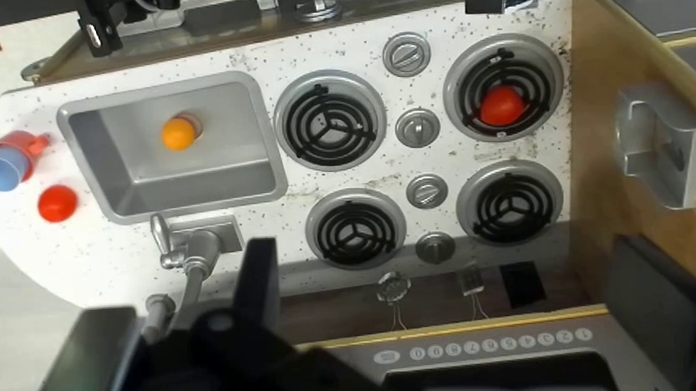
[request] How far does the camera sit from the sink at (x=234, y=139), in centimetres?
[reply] 80.9 centimetres.
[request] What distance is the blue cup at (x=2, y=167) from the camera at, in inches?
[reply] It's about 27.2 inches away.
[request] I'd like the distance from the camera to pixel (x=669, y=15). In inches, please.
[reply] It's about 22.0 inches away.
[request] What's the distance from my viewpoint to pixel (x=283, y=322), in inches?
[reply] 32.4 inches.
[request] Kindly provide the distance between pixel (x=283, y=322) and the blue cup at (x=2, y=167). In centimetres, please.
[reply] My estimate is 38.9 centimetres.
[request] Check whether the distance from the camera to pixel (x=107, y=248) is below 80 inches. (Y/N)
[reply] Y
